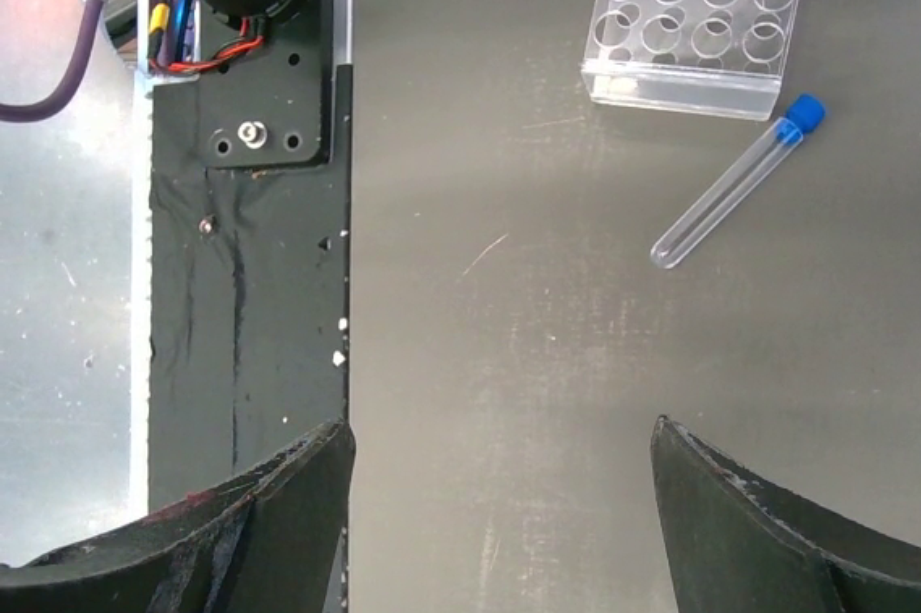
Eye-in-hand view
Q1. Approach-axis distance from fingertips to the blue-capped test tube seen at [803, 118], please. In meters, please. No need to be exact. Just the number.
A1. 0.15

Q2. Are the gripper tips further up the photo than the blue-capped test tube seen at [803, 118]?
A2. no

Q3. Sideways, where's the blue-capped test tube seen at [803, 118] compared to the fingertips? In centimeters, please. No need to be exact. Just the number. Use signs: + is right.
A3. 12

